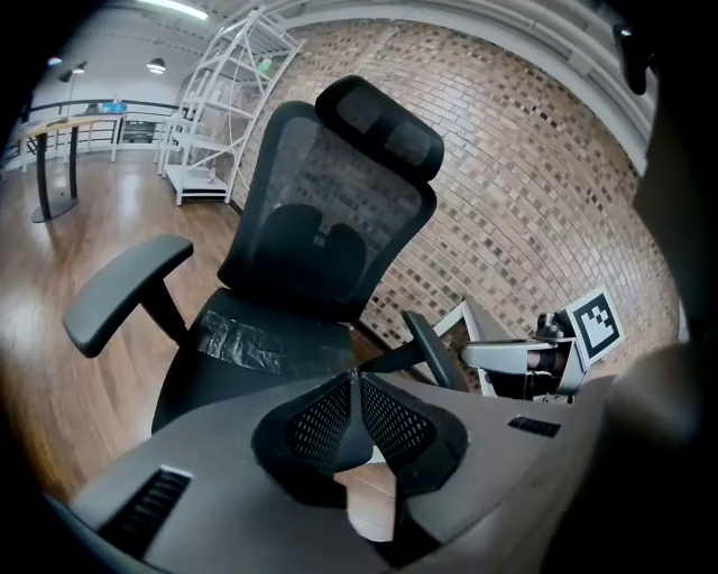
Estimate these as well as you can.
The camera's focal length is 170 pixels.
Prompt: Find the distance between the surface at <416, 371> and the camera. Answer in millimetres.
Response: Somewhere near 1193 millimetres.

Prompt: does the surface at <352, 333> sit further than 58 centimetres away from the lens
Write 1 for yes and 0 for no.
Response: 1

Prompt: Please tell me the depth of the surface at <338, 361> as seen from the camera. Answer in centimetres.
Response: That's 48.0 centimetres.

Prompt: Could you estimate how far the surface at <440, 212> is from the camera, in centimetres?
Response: Depth: 84.0 centimetres.

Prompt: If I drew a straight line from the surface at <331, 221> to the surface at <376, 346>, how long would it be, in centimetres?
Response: roughly 108.9 centimetres

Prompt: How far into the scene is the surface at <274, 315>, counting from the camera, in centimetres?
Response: Maybe 47.7 centimetres.

